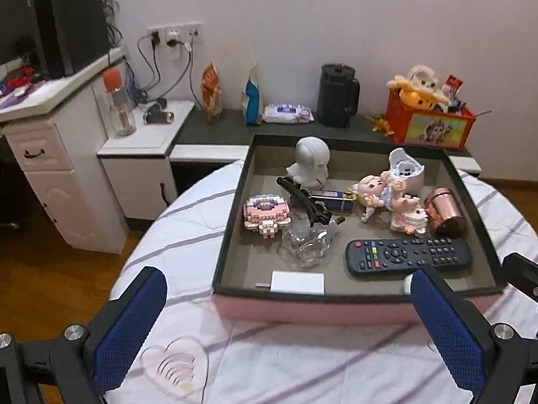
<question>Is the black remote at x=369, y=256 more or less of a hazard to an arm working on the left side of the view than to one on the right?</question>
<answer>Less.</answer>
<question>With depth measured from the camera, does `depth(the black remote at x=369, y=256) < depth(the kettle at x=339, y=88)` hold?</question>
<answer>Yes.</answer>
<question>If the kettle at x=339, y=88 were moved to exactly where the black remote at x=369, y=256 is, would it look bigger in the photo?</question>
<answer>Yes.</answer>
